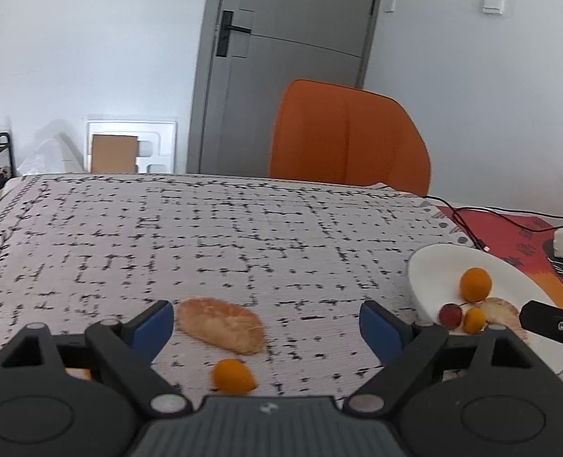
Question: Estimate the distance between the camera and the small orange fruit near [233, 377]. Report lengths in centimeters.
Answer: The camera is 19.4 centimeters from the small orange fruit near [233, 377].

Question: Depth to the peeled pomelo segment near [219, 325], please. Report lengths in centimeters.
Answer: Close to 23.5 centimeters.

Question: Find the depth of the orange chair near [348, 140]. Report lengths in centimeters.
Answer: Its depth is about 83.4 centimeters.

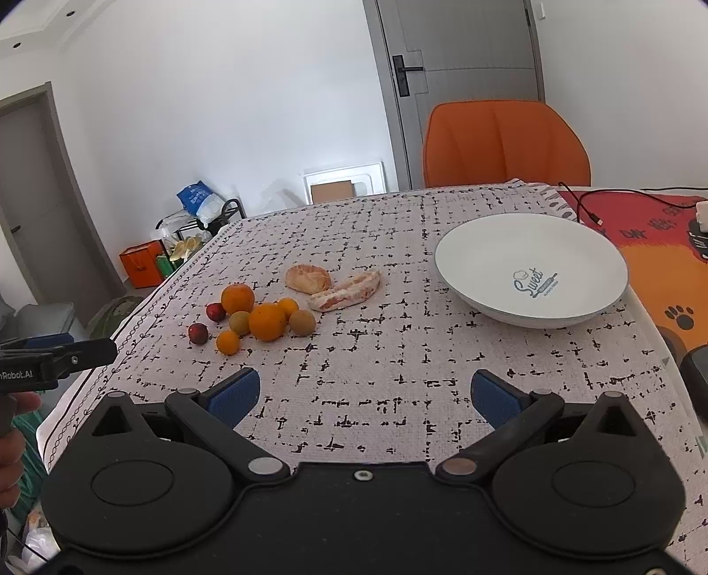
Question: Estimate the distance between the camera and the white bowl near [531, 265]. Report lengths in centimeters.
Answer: The camera is 33.6 centimeters from the white bowl near [531, 265].

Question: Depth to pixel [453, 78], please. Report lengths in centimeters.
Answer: Close to 140.2 centimeters.

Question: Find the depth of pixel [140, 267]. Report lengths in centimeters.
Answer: Its depth is about 216.8 centimeters.

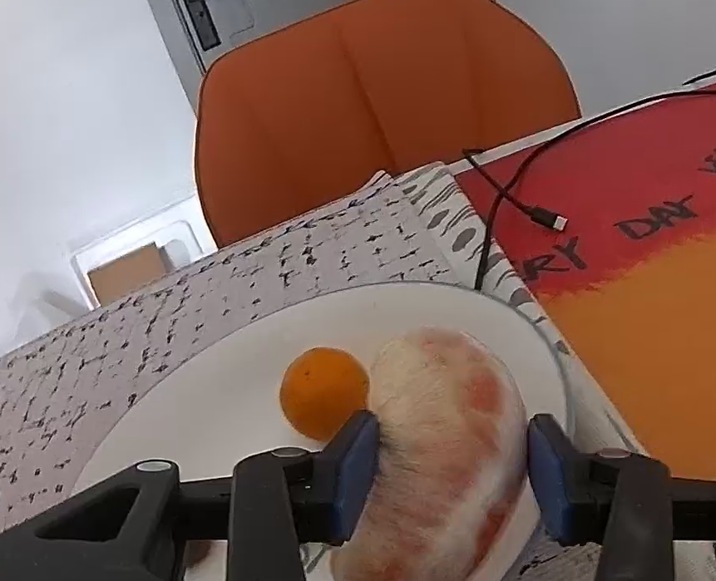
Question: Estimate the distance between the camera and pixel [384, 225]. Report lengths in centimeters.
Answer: The camera is 42.9 centimeters from pixel [384, 225].

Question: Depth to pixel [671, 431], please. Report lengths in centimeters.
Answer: Close to 20.0 centimeters.

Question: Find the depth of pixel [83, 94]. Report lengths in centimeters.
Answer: Its depth is about 155.7 centimeters.

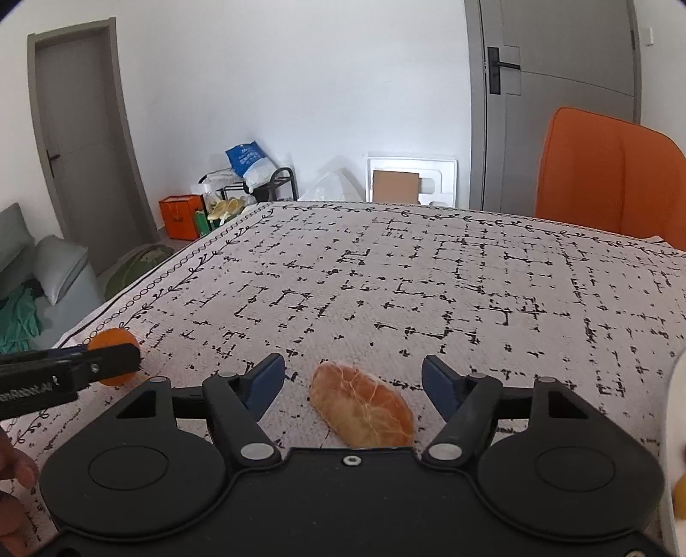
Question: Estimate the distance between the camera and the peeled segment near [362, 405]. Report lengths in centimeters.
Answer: The camera is 15.0 centimeters from the peeled segment near [362, 405].

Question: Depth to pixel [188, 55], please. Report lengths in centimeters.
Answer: Close to 153.2 centimeters.

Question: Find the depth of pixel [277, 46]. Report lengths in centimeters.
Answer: Its depth is about 137.9 centimeters.

